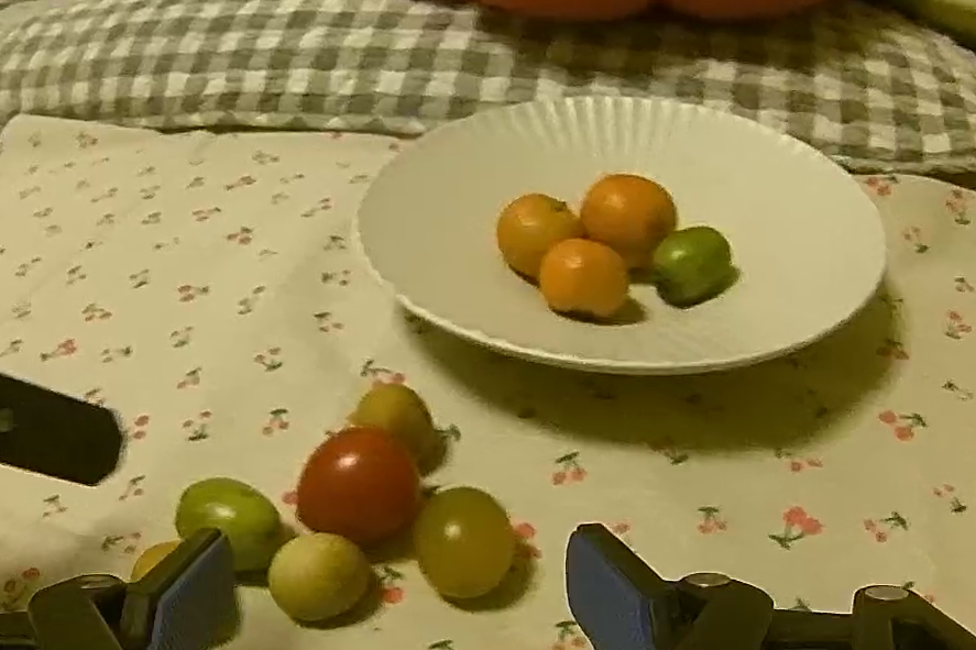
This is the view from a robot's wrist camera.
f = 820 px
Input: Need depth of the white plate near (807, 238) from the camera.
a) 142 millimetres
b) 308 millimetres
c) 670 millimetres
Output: b
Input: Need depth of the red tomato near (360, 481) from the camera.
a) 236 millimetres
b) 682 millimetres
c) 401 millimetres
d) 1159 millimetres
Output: a
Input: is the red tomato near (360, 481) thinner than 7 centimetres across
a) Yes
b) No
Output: a
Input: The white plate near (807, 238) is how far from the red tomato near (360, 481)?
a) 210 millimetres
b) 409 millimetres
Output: a
